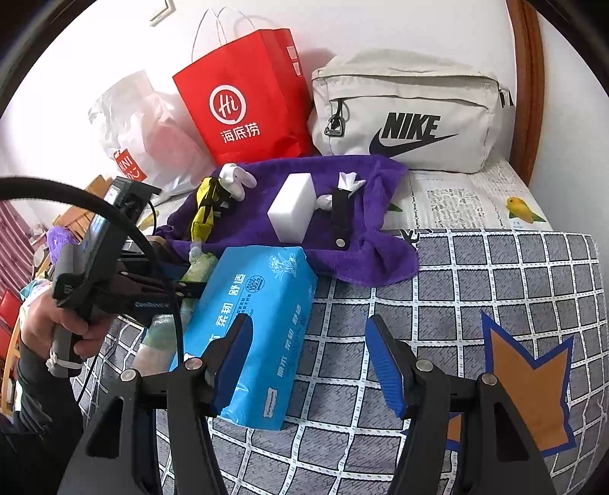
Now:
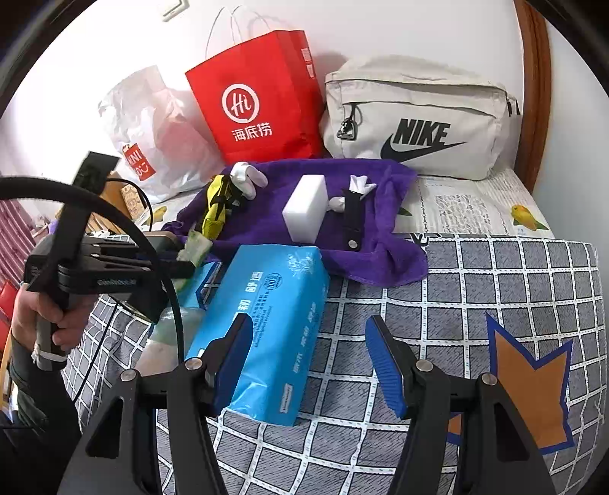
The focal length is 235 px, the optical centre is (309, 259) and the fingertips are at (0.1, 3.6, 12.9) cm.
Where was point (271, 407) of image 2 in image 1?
[253, 412]
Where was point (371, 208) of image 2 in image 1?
[360, 205]
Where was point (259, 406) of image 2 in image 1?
[240, 411]
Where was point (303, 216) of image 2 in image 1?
[288, 216]
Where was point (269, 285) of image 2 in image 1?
[251, 288]
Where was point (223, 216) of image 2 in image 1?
[212, 219]
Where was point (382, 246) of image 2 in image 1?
[369, 244]
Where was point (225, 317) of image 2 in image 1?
[209, 321]
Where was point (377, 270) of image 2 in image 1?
[364, 269]
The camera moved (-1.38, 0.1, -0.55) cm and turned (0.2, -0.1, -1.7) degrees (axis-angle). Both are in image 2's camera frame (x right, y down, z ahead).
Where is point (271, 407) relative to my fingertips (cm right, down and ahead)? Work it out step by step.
In image 1: (253, 412)
Lens distortion: too large to triangulate
Estimated depth ≈ 13.3 cm
Right of the camera ≈ -2.5 cm
Down from the camera ≈ 9.9 cm
Offset = (right, down, depth) - fingertips = (-2.5, 9.9, 13.3) - (0.1, 3.6, 12.9) = (-2.6, 6.3, 0.4) cm
Would the fingertips close on that exact spot? no
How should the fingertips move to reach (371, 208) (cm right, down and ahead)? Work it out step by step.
In image 1: (360, 205)
Lens distortion: small
Without the rotation = (360, 205) rotated by (-0.2, 0.1, 1.7) degrees = (362, 207)
Shift in x = 362 - 371 = -9 px, too small to triangulate
Estimated depth ≈ 29.8 cm
Right of the camera ≈ 8.2 cm
Down from the camera ≈ -6.8 cm
Offset = (right, down, depth) - fingertips = (8.2, -6.8, 29.8) - (0.1, 3.6, 12.9) = (8.1, -10.4, 16.9) cm
Would the fingertips close on that exact spot? no
